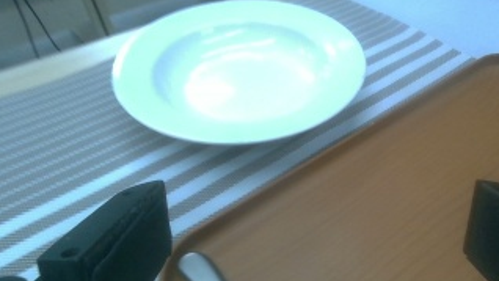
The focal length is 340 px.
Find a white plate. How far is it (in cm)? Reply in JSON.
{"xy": [239, 71], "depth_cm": 32.3}
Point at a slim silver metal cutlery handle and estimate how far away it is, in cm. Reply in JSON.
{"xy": [200, 272], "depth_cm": 19.6}
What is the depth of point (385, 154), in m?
0.258
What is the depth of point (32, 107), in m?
0.300
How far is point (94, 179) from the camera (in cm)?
24.8
